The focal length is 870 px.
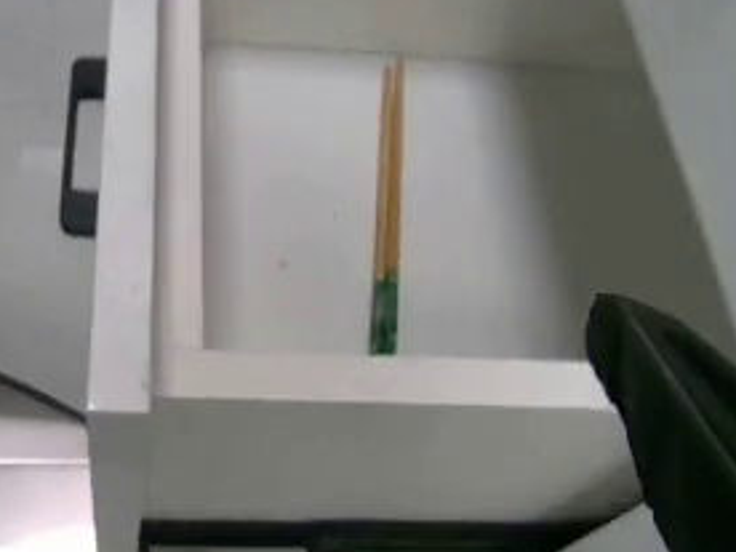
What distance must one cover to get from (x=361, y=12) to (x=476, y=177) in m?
0.121

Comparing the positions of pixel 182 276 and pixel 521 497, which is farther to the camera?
pixel 521 497

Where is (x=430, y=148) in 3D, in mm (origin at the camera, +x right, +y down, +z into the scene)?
(35, -78, 559)

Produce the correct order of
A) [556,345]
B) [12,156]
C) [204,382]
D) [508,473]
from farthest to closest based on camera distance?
[12,156] > [556,345] > [508,473] > [204,382]

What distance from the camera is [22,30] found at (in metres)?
1.007

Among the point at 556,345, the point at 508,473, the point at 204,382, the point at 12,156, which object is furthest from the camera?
the point at 12,156

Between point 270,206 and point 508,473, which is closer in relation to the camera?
point 508,473

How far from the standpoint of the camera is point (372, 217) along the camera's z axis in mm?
518

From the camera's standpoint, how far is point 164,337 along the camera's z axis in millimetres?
295

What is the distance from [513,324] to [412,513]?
0.129 m

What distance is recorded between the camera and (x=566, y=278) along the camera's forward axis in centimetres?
52.7

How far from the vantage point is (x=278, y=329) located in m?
0.458

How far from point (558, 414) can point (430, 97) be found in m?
0.297

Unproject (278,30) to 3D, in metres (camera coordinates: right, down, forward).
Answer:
(-0.057, -0.150, 0.544)

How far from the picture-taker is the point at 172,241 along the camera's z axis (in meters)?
0.309

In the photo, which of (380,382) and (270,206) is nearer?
(380,382)

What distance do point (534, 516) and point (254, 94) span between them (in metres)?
0.289

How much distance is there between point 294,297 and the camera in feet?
1.546

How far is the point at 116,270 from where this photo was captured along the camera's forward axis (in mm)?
268

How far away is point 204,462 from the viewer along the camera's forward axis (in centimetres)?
34.3

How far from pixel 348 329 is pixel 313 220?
0.072 metres

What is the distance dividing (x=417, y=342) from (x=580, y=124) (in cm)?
20.5

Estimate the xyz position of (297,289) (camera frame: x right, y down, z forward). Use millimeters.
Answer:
(-40, 7, 475)
